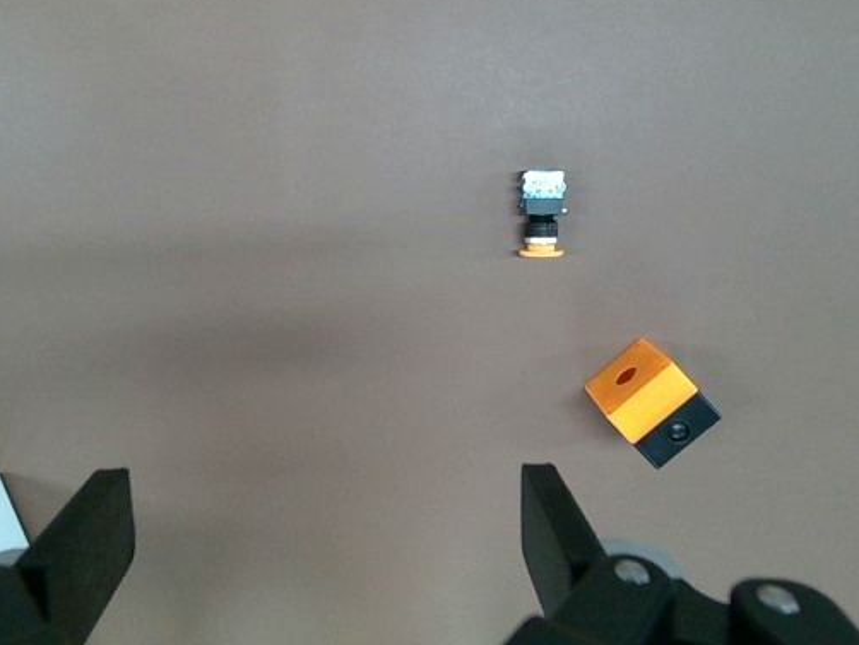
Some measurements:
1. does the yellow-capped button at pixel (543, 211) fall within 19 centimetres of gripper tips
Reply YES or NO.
NO
